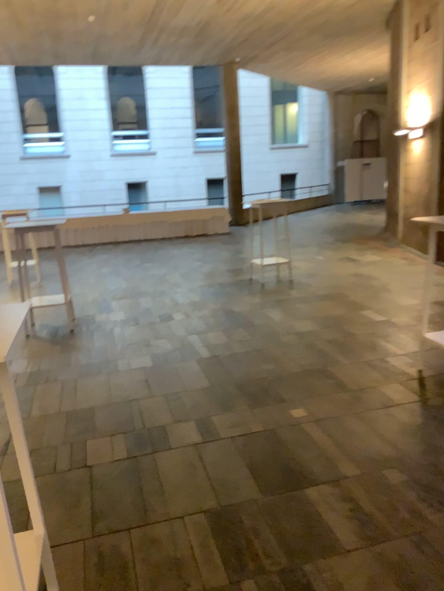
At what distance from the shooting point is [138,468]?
2.69 meters

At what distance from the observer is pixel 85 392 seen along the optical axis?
368 cm

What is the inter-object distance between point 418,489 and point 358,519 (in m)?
0.40

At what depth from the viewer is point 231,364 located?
4059 millimetres

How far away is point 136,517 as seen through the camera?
7.58ft

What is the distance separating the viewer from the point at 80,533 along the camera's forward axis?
222 centimetres

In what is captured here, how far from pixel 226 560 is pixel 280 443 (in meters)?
0.93

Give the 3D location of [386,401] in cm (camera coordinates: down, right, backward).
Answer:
(76, 111, -329)

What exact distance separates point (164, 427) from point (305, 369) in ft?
4.29

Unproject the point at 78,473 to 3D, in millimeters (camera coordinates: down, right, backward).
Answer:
(1000, -771, -2654)

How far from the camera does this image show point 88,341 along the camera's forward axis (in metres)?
4.74

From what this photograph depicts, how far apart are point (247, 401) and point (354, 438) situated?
2.65ft

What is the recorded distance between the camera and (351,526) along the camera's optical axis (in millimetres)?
2176

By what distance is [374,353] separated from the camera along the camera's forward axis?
13.5ft

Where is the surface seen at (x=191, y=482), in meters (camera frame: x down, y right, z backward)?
(1.01, -0.15, -2.55)

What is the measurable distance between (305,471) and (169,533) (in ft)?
2.63

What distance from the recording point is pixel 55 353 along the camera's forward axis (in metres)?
4.48
